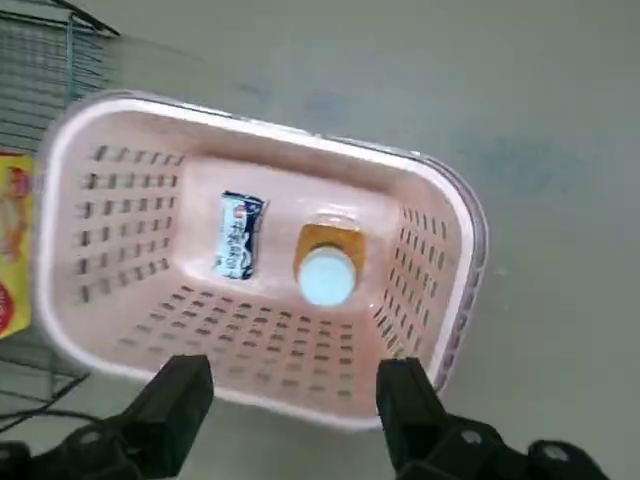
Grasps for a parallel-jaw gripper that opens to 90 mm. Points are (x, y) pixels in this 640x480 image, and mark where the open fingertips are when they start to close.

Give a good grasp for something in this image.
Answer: [[287, 258], [369, 272]]

